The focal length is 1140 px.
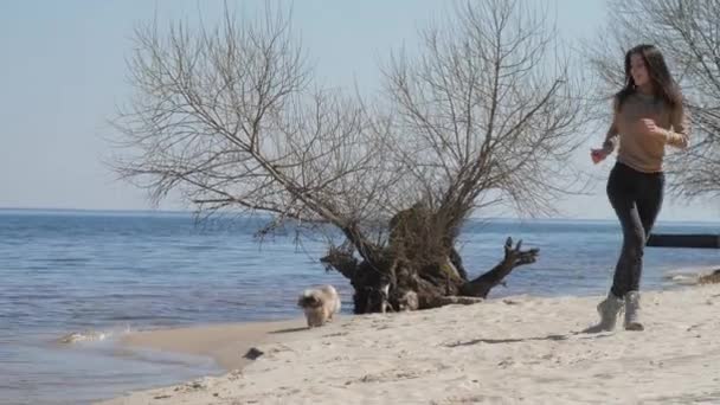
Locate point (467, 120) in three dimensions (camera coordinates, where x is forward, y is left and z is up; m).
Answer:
(17.61, -1.66, 1.27)

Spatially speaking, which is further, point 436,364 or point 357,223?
point 357,223

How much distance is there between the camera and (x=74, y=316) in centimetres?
1942

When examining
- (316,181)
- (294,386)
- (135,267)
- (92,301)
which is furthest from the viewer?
(135,267)

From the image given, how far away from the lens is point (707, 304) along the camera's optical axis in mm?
11164

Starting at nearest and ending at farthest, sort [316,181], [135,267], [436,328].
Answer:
[436,328] < [316,181] < [135,267]

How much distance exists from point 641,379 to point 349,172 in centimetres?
1065

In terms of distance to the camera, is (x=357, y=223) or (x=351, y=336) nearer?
(x=351, y=336)

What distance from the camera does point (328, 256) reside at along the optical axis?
17438 millimetres

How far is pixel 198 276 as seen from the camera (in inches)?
1215

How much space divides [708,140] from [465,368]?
1863cm

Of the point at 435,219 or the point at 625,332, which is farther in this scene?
the point at 435,219

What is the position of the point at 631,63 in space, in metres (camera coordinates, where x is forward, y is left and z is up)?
(8.30, -1.98, 1.01)

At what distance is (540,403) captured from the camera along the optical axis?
6.12m

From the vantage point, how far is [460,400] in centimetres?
643

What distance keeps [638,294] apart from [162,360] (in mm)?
6243

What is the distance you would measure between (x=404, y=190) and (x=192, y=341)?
4.39 metres

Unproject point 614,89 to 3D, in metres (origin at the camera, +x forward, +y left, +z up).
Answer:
(24.17, -5.39, 2.40)

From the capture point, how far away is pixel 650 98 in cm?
838

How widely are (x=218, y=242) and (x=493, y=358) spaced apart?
174ft

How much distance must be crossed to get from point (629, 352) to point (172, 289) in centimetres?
1922

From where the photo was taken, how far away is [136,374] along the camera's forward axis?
11.8 m

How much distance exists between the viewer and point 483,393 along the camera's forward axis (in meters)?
6.55
